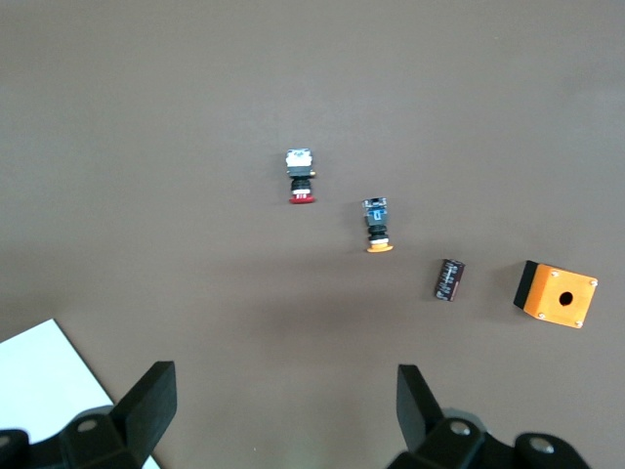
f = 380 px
Depth estimate for point (505, 155), please.
Answer: It's about 57.6 cm away.
What distance is point (390, 134) from the camera at?
Answer: Approximately 57.1 cm.
In this picture, how far from the camera is point (181, 272)?
Answer: Depth: 60.2 cm.
Now find how far point (40, 391) is from point (532, 273).
Answer: It's about 74.3 cm.
